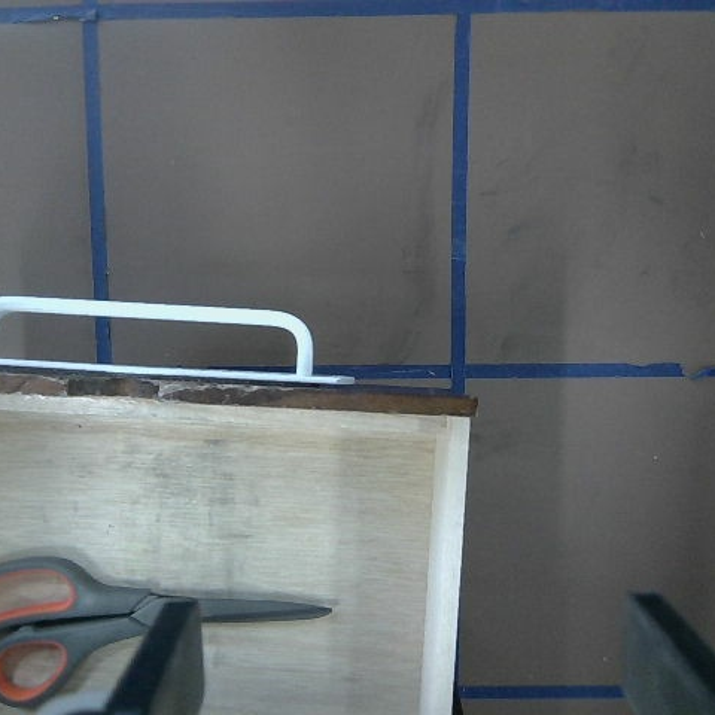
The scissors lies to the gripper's left.
